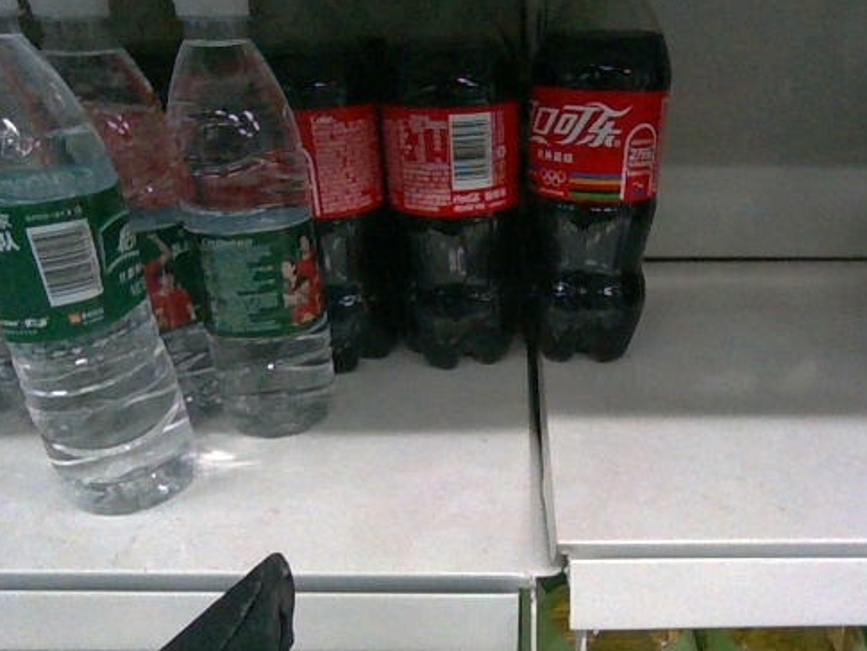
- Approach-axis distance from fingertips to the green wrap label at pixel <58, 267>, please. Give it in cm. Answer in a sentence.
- Only counting the approach direction, the green wrap label at pixel <58, 267> is forward of the fingertip plane by 18.5 centimeters.
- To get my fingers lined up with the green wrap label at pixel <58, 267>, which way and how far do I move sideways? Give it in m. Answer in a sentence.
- With respect to the gripper tips, the lateral displacement of the green wrap label at pixel <58, 267> is 0.188 meters to the left.
